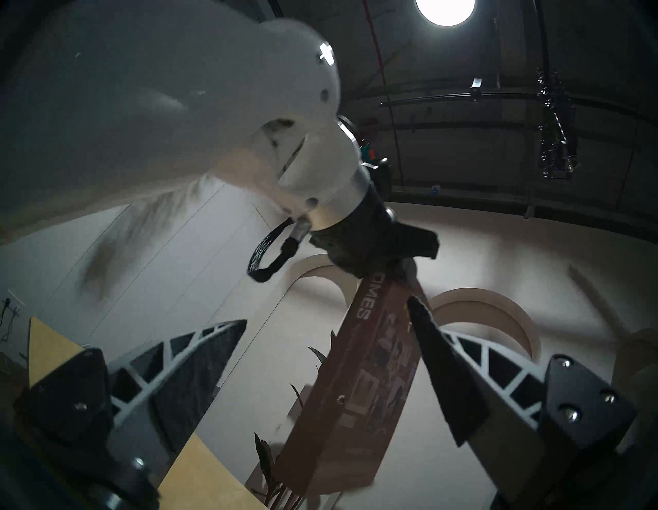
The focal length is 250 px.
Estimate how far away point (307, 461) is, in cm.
21.0
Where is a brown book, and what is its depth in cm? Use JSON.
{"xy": [339, 439], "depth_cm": 22.8}
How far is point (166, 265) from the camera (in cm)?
192.8
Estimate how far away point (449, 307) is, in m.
1.84
